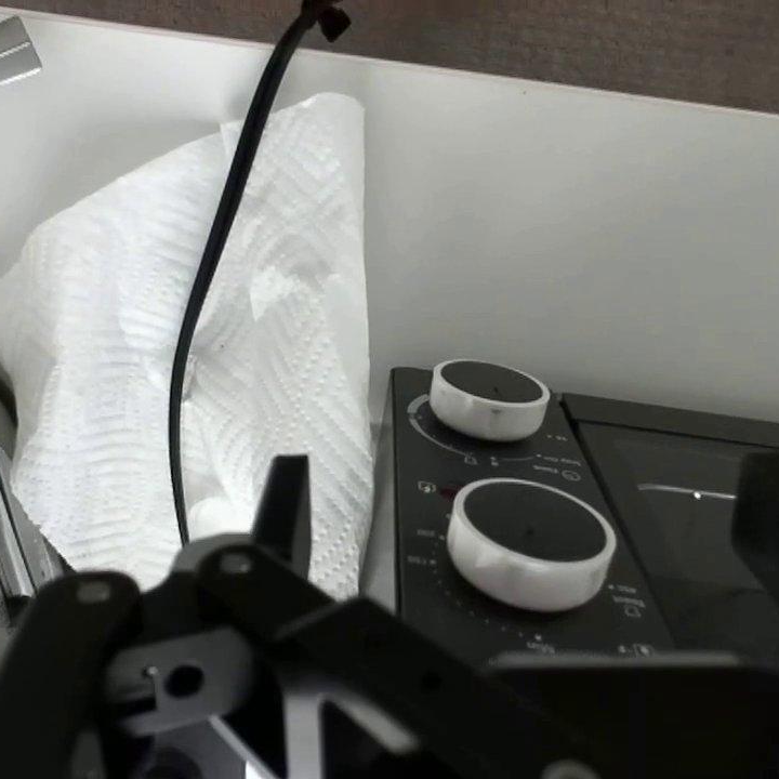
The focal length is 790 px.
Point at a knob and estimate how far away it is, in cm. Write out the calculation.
Pixel: (529, 539)
Opposite edges: (450, 523), (608, 568)
Apparent span = √((608 - 450)² + (568 - 523)²) = 164 px
Physical span ≈ 4.0 cm
Distance from the camera = focal length × physical span / apparent span = 790 × 4.0 / 164 = 19.3 cm
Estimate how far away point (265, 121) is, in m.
0.310
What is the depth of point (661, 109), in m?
0.325
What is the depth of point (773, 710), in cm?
8.8
